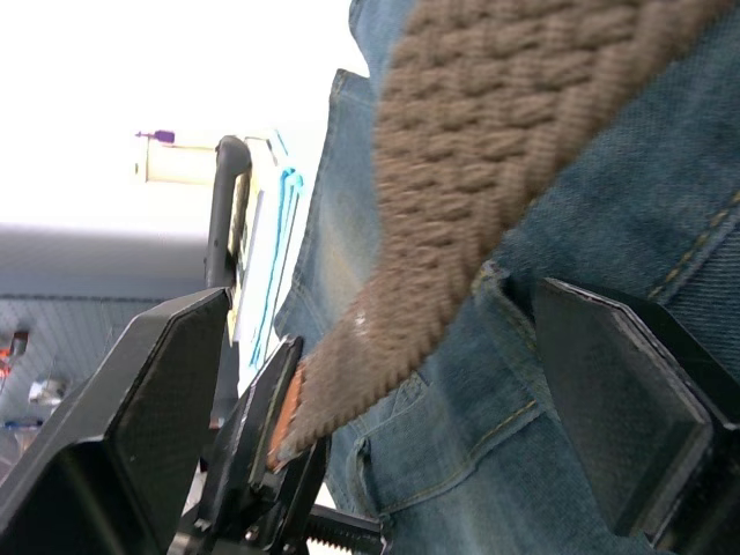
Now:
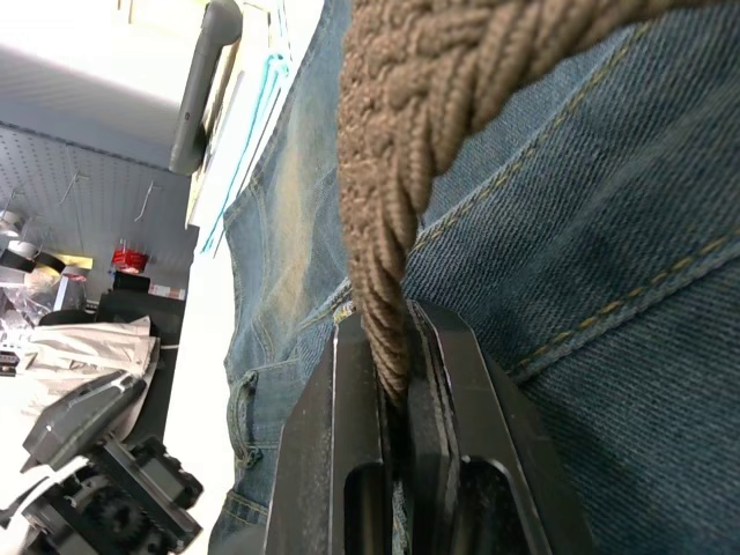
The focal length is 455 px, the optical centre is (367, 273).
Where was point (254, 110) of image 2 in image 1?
[278, 221]
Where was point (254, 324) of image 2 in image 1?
hidden
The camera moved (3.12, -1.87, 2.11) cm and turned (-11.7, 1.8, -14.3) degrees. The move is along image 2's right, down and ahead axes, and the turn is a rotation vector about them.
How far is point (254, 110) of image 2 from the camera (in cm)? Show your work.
Match in image 1: (278, 221)
Lens distortion: small
Corrected for the turn = (278, 221) rotated by (11.7, -1.8, 14.3) degrees = (287, 100)
Disparity in x = 287 − 254 = 33 px
Pixels from centre = 287 − 367 = -80 px
Depth = (focal length × move right − pixels from centre × move ahead) ÷ disparity = (455 × 3.12 − (-80) × 2.11) ÷ 33 = (1419.6 − (-168.8)) ÷ 33 = 1588.4 ÷ 33 = 48.1 cm
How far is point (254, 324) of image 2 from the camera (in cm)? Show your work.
Match in image 1: hidden, so can't triangulate
Estimated depth ≈ 29.8 cm
